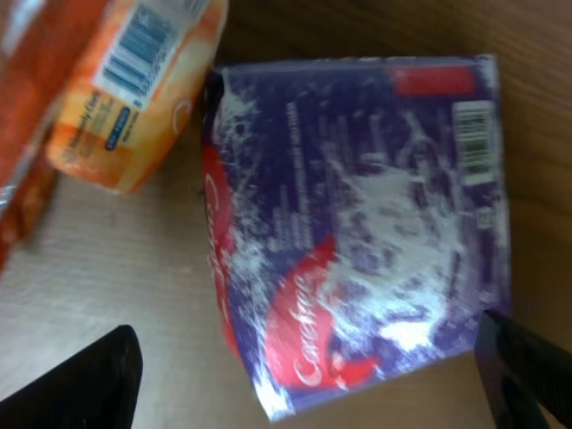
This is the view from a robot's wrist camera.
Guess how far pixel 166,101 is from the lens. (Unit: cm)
12.2
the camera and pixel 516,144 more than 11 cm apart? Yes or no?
yes
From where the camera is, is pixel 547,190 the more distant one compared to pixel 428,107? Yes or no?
yes
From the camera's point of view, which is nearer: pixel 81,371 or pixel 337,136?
pixel 81,371
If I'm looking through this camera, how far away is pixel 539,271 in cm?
24.3
